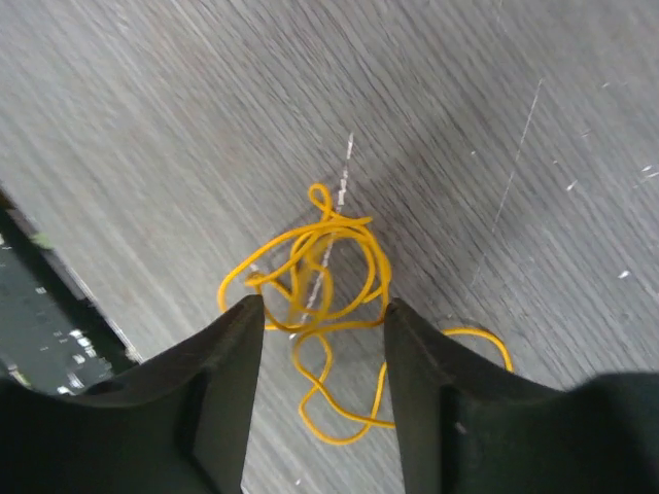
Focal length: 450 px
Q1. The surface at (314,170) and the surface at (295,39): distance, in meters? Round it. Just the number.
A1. 0.04

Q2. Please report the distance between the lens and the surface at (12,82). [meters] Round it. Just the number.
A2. 0.17

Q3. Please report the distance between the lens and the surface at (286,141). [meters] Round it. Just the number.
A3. 0.16

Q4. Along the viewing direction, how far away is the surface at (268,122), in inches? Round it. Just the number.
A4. 6

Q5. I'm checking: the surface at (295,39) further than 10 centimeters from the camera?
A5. Yes

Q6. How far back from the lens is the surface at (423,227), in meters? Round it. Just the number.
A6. 0.16

